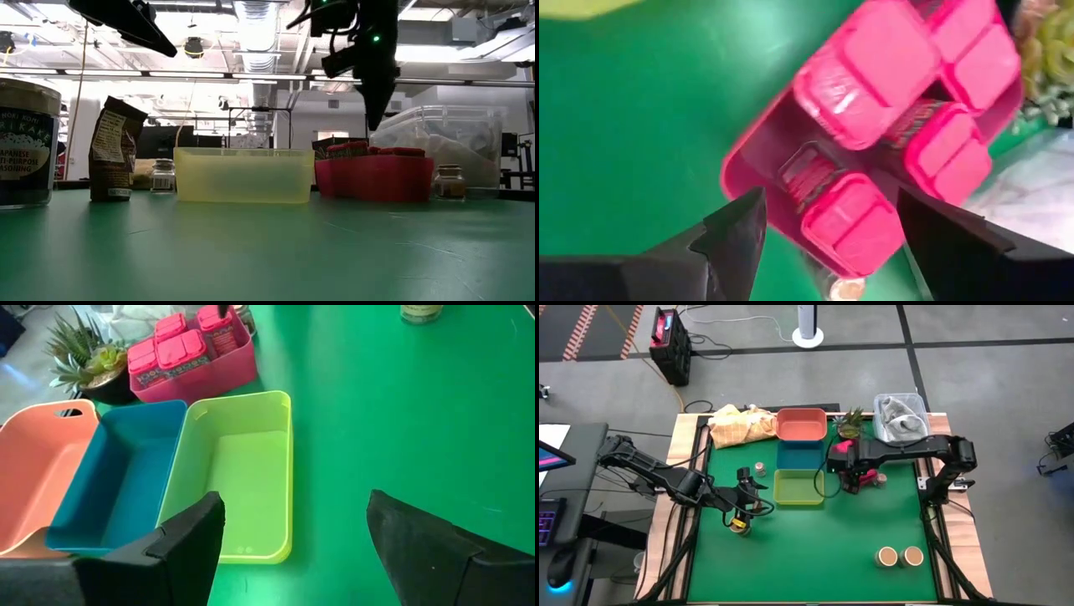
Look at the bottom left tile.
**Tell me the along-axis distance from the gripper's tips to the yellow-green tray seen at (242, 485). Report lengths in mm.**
221 millimetres.

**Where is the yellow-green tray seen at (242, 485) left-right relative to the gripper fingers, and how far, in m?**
0.046 metres left or so.

